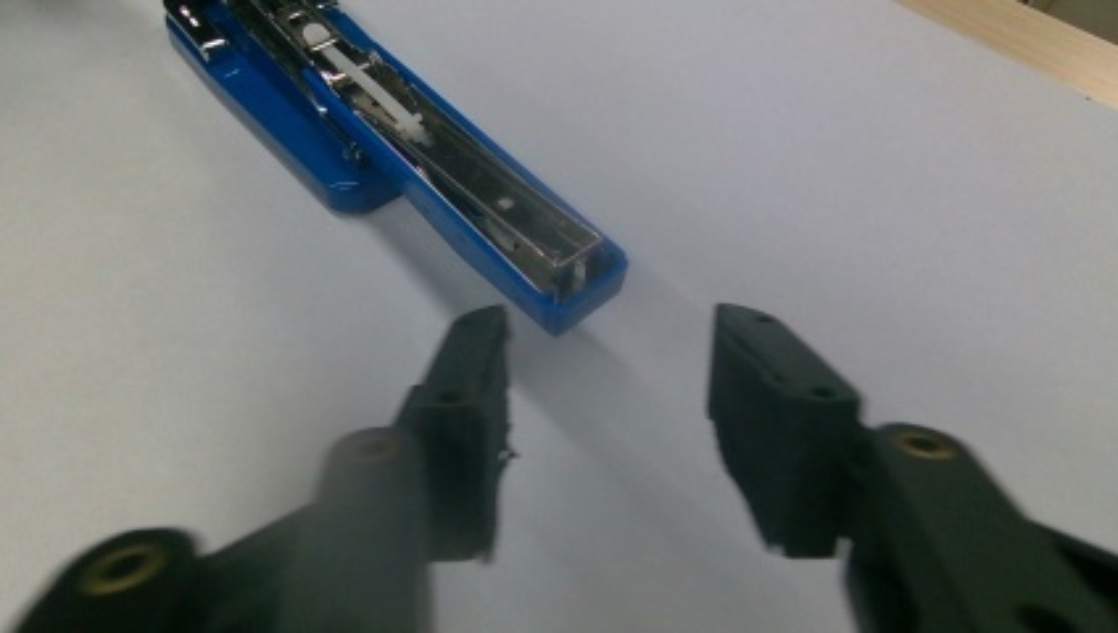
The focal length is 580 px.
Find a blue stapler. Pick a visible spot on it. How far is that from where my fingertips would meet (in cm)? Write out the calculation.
Where the fingertips would meet: pixel (603, 349), depth ≈ 11.2 cm
Blue stapler: pixel (375, 141), depth ≈ 15.6 cm
Ahead = object depth − fingertip depth = 15.6 − 11.2 = 4.4 cm
Right of the fingertips ≈ -5.9 cm
Down from the fingertips ≈ -5.4 cm
Distance = √(ahead² + right² + down²) = √(4.4² + (-5.9)² + (-5.4)²) = 9.1 cm
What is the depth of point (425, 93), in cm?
16.3
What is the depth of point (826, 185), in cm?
19.8
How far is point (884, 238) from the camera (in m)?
0.186
